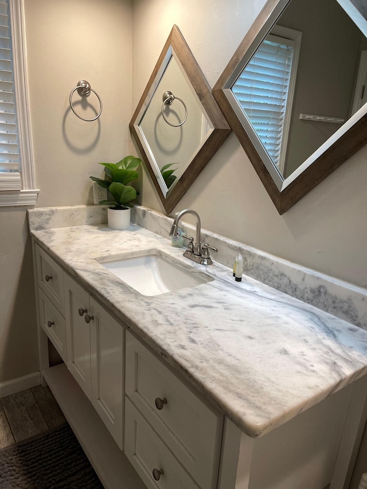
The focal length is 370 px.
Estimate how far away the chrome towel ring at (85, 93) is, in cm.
181.9
